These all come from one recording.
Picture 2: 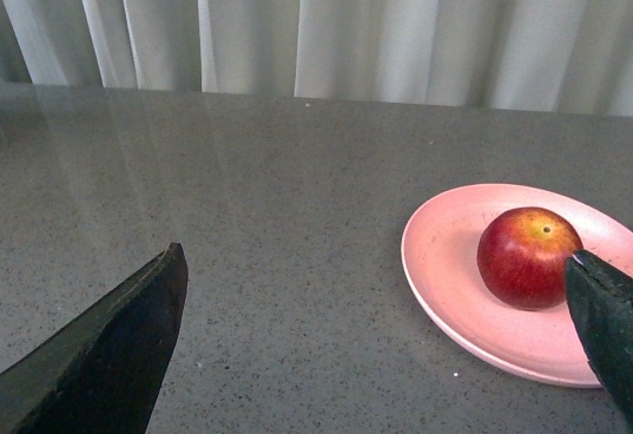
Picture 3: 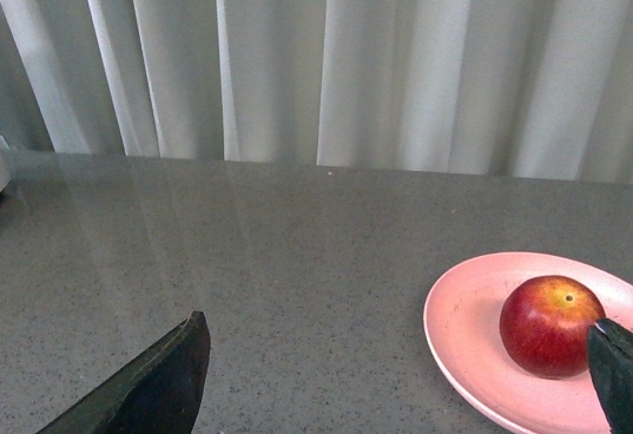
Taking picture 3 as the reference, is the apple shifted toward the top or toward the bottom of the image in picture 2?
toward the top

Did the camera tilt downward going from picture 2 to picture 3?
no

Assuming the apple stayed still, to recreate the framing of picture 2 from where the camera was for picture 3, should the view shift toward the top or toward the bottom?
toward the bottom

